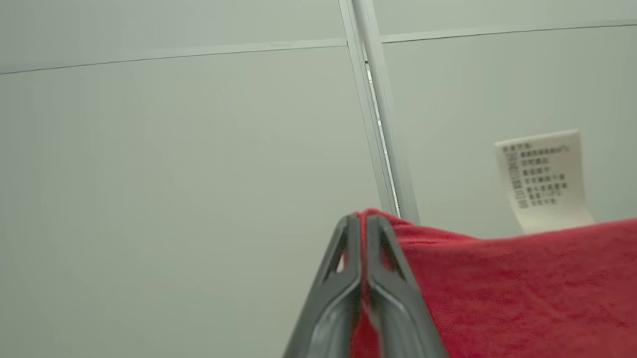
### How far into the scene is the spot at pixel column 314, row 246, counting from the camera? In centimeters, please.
69 cm

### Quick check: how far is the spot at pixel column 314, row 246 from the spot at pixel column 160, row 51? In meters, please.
0.49 m

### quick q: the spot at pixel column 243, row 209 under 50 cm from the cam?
no

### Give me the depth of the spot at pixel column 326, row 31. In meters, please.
0.79 m

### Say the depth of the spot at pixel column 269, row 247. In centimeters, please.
68 cm

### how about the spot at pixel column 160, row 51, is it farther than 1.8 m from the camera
no

